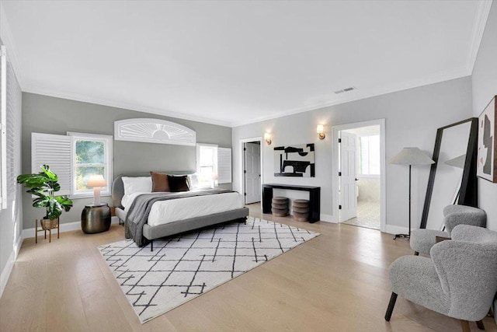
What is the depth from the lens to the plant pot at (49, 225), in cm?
354.3
